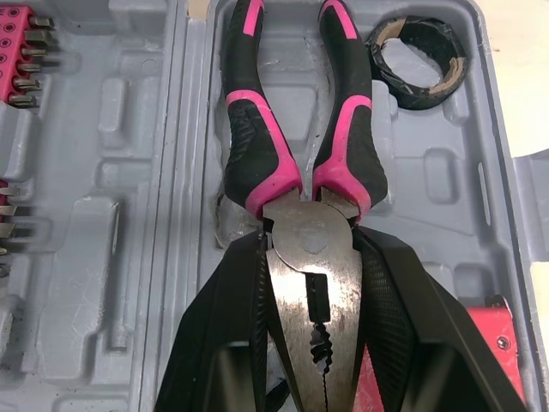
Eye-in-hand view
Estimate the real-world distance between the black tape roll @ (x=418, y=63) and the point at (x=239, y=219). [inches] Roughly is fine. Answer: Around 4 in, point to point.
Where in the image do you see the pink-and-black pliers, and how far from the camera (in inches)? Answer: (x=282, y=178), 4 in
